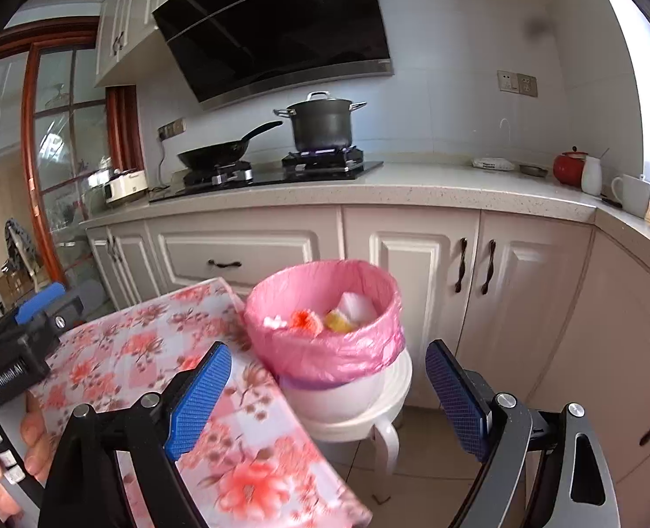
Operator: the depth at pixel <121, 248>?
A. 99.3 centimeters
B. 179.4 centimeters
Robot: A. 99.3 centimeters
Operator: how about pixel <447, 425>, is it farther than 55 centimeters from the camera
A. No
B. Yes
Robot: B. Yes
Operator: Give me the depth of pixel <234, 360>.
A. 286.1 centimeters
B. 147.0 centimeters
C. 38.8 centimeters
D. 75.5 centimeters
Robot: C. 38.8 centimeters
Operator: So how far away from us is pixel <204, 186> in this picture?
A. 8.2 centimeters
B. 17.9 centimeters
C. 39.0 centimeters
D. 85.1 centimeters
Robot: D. 85.1 centimeters
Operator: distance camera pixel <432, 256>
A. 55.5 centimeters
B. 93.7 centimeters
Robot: A. 55.5 centimeters
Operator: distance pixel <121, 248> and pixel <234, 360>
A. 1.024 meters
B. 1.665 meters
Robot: A. 1.024 meters
